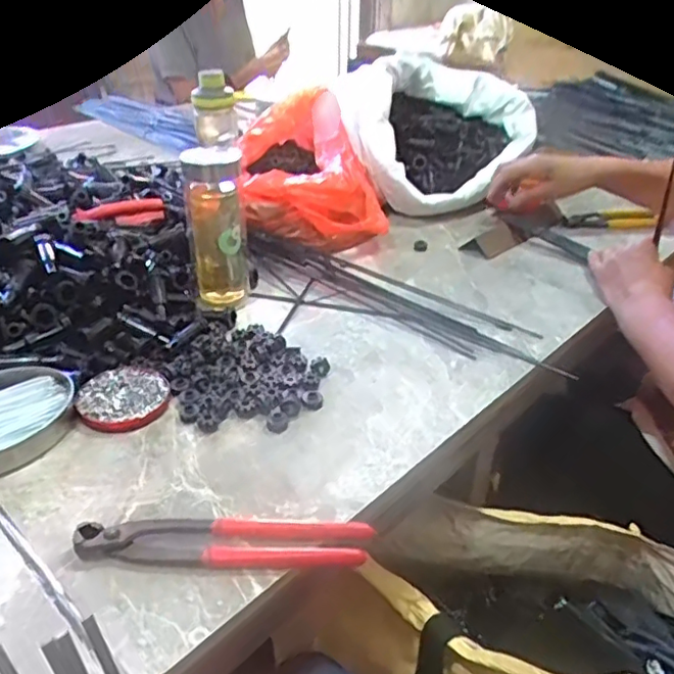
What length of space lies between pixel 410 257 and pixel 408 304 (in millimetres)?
141

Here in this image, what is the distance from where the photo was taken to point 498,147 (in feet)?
3.330

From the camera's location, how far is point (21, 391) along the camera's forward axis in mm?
561

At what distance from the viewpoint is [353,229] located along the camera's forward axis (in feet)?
2.658

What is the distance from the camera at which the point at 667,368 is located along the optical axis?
58.0 cm

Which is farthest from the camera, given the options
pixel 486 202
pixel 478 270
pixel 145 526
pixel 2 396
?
pixel 486 202

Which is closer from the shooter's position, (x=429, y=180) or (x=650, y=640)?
(x=650, y=640)

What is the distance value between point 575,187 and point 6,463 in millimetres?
787

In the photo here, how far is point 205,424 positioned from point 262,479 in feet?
0.270

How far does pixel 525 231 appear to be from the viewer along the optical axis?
2.874ft

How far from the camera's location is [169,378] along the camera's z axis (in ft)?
1.932

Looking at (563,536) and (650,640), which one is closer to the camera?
(650,640)

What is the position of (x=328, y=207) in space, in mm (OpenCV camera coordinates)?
(-12, -172, 821)

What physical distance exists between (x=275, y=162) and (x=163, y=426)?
0.512m

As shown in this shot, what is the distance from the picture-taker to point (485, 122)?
3.602ft

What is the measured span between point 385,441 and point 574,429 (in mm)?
340

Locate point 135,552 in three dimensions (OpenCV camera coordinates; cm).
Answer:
(-14.0, 15.0, 42.9)

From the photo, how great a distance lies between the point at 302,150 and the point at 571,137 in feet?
1.631

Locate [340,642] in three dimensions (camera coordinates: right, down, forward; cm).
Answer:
(0.4, 30.3, 61.3)

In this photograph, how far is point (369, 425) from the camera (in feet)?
1.804

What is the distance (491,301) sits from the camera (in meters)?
0.731

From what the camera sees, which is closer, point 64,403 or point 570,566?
point 64,403

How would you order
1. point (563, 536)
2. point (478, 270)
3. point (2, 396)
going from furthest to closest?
point (478, 270) → point (563, 536) → point (2, 396)
